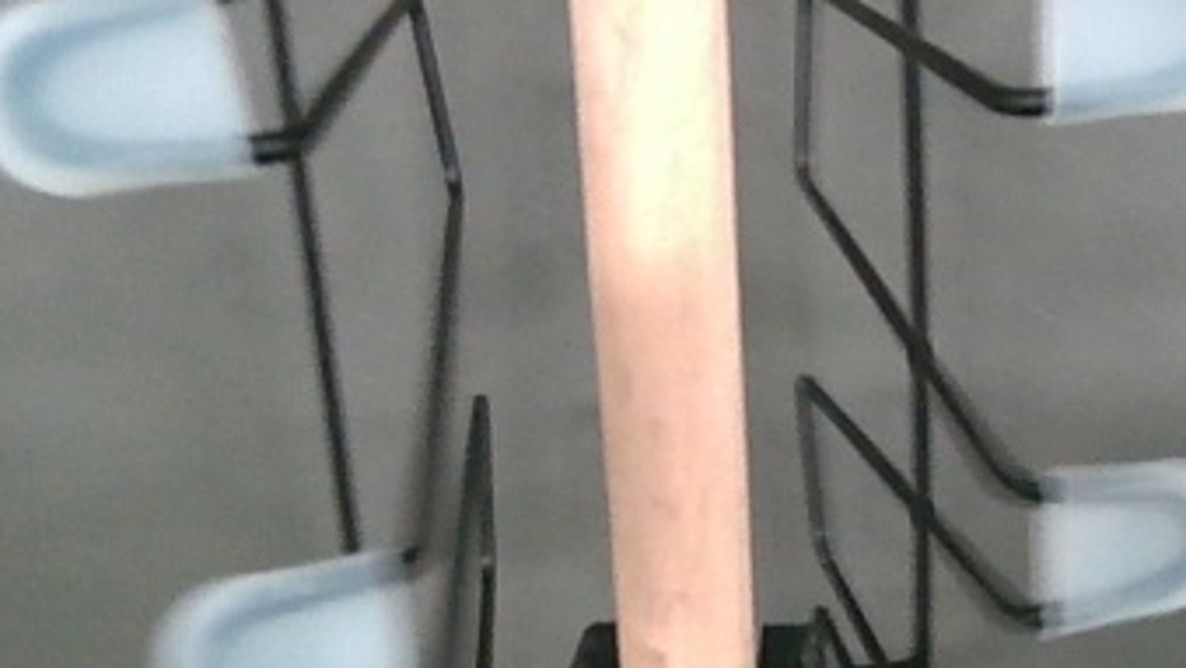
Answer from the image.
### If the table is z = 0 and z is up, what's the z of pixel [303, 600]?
Roughly 204 mm

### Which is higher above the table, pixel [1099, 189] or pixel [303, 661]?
Pixel [303, 661]

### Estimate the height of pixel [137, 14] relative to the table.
Roughly 215 mm

